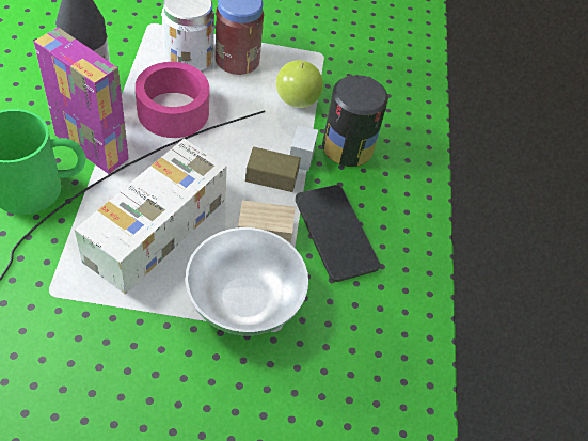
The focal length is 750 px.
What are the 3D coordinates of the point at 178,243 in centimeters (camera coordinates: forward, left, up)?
(93.9, 14.5, -3.0)

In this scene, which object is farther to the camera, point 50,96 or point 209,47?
point 209,47

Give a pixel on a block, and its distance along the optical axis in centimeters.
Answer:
(268,218), 93.9 centimeters

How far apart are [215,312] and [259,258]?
0.090 m

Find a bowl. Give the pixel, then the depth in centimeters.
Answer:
[247,281], 91.4 centimeters

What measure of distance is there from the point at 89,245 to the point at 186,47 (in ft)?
1.184

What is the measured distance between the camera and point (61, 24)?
3.079 ft

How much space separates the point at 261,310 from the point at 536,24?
6.229ft

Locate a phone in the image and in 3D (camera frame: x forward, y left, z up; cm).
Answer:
[336, 233], at (96.6, -5.5, -1.7)

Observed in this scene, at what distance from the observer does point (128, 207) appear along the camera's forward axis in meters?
0.879

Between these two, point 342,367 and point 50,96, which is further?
point 50,96

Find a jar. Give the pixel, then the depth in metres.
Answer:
(188, 28), 1.053 metres

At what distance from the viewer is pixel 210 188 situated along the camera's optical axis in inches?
36.56

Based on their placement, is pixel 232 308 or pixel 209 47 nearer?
pixel 232 308

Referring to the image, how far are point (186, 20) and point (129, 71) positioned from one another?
12.9cm

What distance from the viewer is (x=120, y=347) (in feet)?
2.788

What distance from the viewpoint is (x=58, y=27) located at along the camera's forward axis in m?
0.912

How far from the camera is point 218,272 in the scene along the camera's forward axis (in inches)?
35.86

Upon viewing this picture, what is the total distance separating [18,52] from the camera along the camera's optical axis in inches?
43.70

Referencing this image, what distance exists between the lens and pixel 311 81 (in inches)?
41.71

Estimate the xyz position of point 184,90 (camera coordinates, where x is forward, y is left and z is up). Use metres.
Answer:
(1.089, 0.159, 0.188)
